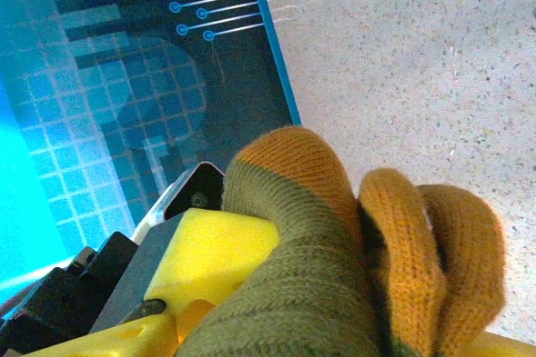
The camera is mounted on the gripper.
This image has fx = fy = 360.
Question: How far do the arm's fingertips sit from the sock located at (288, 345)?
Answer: About 1.4in.

